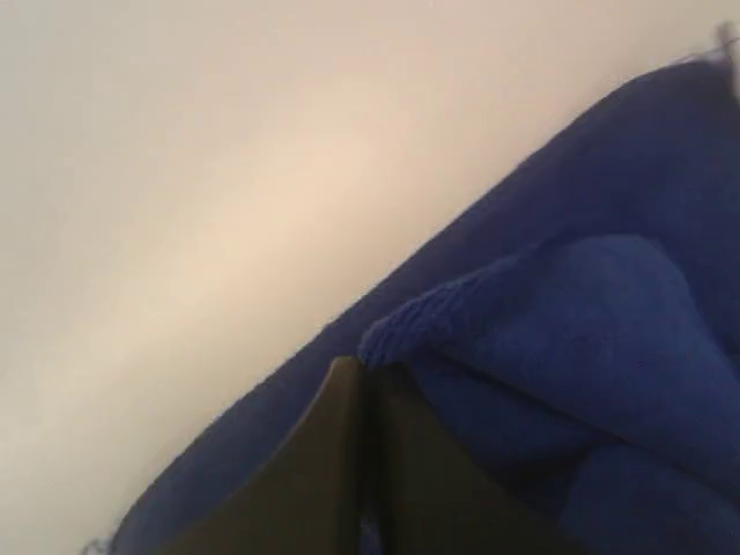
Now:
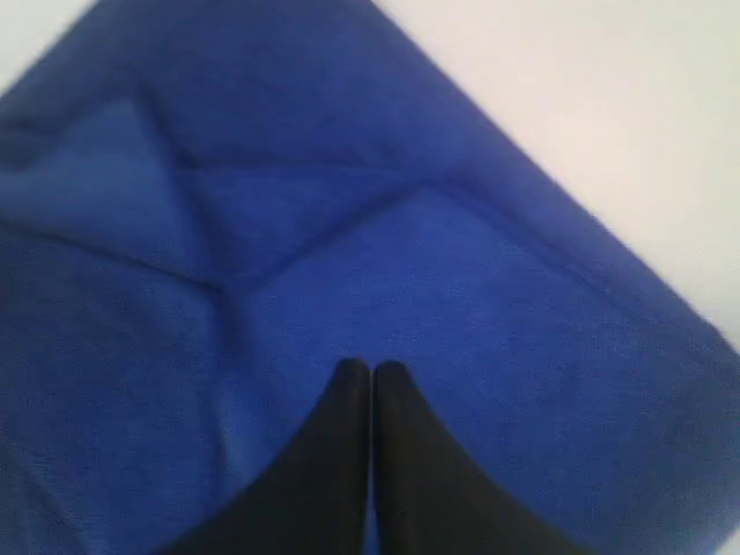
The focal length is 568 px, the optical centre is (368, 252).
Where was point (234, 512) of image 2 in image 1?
on the gripper
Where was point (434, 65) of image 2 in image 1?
out of view
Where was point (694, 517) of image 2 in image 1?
out of view
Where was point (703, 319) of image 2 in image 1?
out of view
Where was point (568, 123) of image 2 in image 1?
out of view
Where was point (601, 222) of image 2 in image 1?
out of view
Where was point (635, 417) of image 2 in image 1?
out of view
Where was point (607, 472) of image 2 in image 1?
out of view
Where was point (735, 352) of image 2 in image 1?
out of view
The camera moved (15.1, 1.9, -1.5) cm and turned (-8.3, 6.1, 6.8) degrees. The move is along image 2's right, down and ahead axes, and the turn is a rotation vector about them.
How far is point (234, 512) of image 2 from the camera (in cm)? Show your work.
In image 1: it moves with the camera, so can't triangulate
Depth by eye ≈ 6.6 cm
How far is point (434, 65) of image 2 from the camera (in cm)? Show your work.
In image 1: out of view, so can't triangulate
Depth by eye ≈ 21.1 cm
